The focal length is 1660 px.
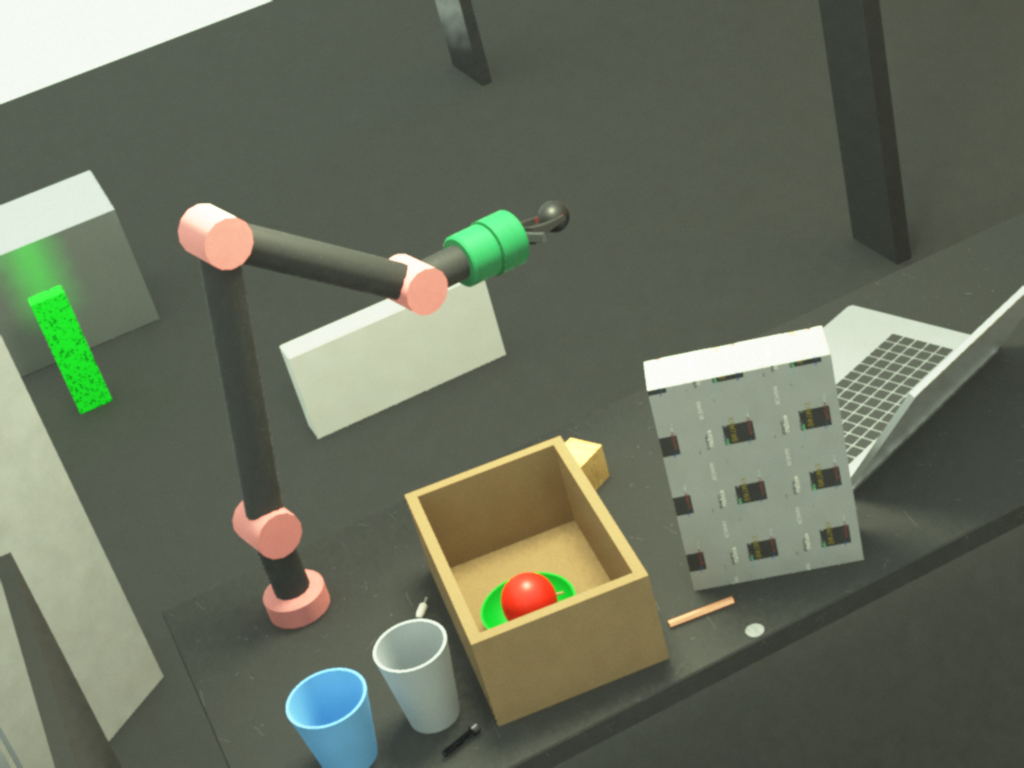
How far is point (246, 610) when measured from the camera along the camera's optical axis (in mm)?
2060

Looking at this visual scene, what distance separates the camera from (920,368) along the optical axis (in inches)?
83.56

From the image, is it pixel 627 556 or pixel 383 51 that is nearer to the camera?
pixel 627 556

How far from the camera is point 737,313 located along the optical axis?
354.6 cm

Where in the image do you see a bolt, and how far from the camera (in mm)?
[462, 739], 1771 mm

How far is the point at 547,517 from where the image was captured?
2.034 meters

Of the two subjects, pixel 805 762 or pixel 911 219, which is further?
pixel 911 219

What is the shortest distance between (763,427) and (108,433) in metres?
2.315

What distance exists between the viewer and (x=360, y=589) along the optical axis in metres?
2.040

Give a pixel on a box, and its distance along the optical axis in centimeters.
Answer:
(756,457), 178.9 centimeters

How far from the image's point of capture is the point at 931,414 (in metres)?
2.052

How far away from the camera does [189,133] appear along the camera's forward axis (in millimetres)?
5176

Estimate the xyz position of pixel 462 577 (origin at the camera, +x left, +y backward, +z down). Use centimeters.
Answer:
(6.0, -200.7, 23.4)

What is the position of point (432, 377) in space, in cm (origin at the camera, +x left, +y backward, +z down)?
(17.1, -357.3, -1.4)

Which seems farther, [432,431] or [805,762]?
[432,431]

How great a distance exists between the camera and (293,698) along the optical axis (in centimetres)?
177.2

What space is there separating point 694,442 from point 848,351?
1.628 ft

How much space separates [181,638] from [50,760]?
0.857m

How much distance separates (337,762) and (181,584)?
1.524 metres
